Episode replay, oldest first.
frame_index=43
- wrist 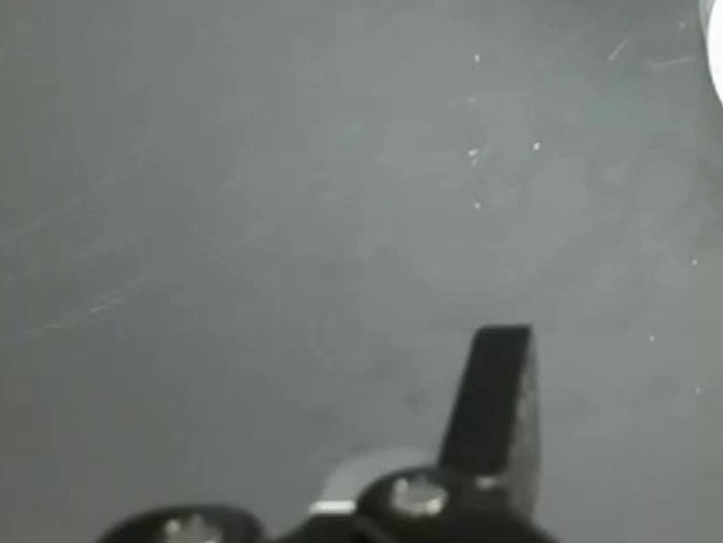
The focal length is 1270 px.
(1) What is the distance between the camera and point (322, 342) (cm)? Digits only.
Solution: 39.6
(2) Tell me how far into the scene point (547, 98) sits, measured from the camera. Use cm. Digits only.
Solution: 35.6
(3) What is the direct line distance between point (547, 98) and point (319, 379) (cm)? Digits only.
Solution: 11.3
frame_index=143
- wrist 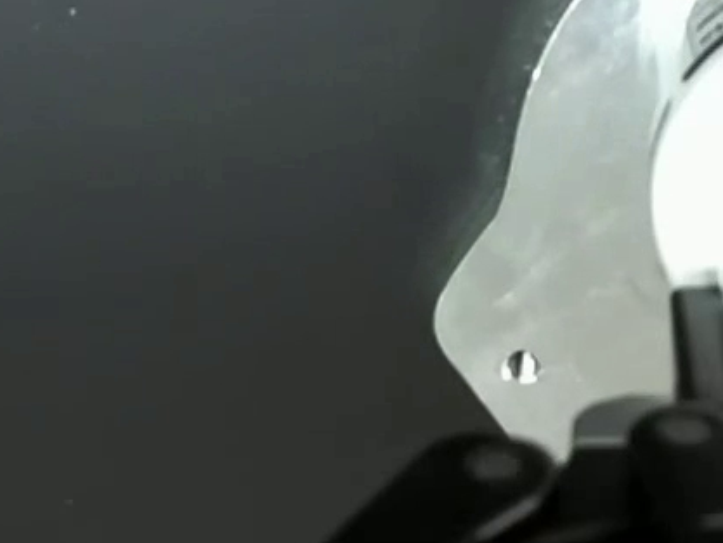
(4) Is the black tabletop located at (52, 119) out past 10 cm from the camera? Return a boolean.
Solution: True
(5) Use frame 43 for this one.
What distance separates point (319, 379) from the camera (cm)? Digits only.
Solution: 40.1
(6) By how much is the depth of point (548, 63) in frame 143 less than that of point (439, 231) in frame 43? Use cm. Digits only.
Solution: 13.3
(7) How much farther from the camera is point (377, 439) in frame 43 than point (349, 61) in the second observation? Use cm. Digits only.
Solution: 13.3
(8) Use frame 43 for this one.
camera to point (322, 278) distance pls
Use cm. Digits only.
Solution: 38.9
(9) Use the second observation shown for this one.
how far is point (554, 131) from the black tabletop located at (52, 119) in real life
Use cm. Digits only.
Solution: 10.9
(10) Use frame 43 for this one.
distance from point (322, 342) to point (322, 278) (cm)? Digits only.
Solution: 2.1
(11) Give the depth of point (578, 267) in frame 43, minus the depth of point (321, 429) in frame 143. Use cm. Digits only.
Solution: 5.7
